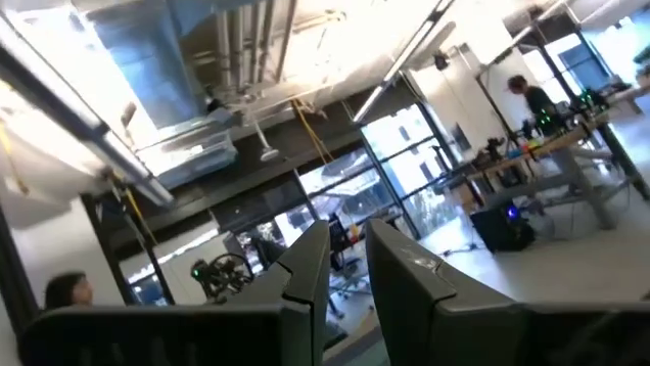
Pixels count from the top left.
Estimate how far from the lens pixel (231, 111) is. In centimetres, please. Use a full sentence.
From the viewpoint of this photo, pixel (231, 111) is 410.8 centimetres away.
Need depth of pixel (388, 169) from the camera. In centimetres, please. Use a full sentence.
Pixel (388, 169) sits 521.7 centimetres from the camera.
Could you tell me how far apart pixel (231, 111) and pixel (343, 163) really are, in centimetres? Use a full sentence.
The straight-line distance between pixel (231, 111) and pixel (343, 163) is 197.8 centimetres.
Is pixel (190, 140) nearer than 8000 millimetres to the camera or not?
Yep
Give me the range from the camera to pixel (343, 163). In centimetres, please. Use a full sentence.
In this image, the depth of pixel (343, 163) is roughly 531.6 centimetres.
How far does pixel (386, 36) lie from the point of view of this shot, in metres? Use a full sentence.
In camera coordinates, pixel (386, 36) has a depth of 4.087 metres.
